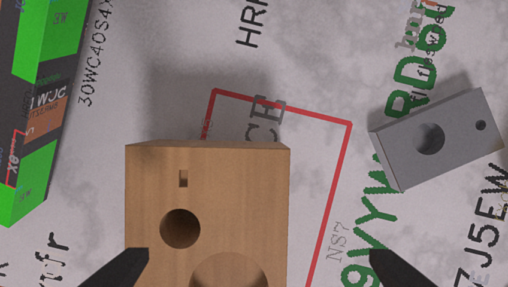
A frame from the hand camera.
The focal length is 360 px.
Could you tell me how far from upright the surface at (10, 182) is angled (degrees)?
69 degrees.

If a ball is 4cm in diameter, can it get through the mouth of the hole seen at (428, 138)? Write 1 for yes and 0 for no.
0

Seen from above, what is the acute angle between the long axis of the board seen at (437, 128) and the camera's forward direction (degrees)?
71 degrees.

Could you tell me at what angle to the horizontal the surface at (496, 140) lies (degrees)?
0 degrees.

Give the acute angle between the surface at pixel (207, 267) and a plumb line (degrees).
90 degrees.

